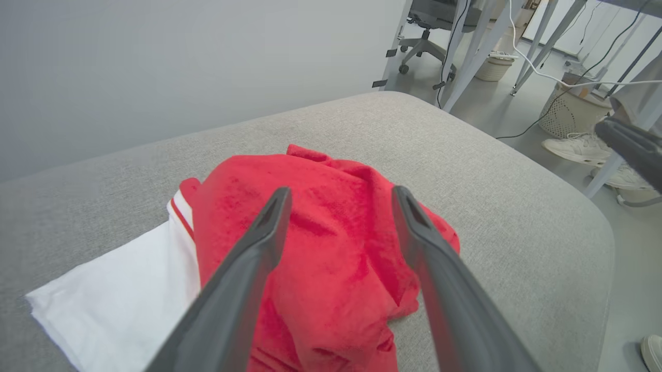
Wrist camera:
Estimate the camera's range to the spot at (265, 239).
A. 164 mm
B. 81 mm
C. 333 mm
B
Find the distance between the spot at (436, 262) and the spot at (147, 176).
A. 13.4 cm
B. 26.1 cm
B
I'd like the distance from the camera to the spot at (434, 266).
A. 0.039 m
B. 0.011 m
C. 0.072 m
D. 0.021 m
C
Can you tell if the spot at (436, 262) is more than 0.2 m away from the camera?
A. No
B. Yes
A
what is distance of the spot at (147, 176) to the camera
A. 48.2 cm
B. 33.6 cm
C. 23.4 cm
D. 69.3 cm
C
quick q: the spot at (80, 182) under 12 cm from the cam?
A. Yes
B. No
B
